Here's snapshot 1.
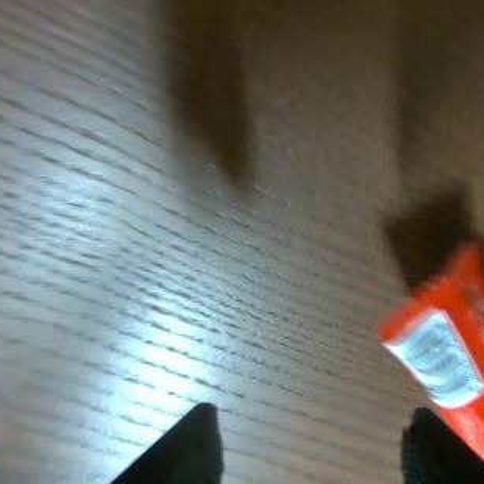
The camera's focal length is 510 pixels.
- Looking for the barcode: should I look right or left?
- right
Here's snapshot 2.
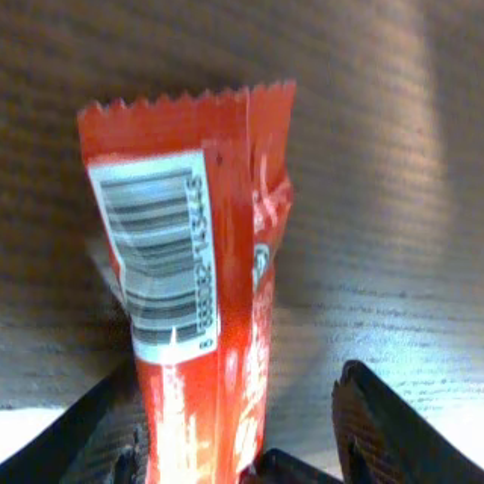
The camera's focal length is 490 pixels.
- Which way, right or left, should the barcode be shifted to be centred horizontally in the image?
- right
